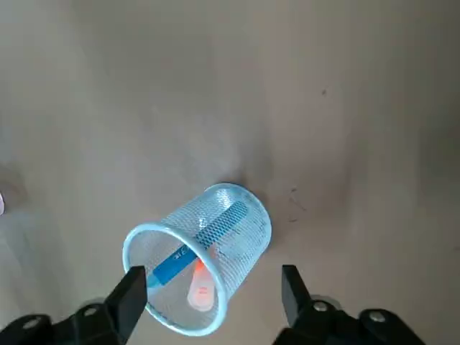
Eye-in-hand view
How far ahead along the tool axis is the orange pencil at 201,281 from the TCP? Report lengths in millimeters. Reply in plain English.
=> Still 78 mm.
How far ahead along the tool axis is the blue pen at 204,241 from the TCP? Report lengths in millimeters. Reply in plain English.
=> Still 33 mm.
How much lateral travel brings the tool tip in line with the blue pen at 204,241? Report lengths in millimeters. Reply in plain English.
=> It comes to 9 mm left.
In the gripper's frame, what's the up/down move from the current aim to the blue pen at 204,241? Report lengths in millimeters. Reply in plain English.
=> 5 mm up in the wrist view.
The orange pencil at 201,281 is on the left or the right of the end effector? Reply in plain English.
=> Confirmed: left.
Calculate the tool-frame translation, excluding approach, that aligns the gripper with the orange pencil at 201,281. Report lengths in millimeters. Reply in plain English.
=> Shift 17 mm left and 47 mm down.
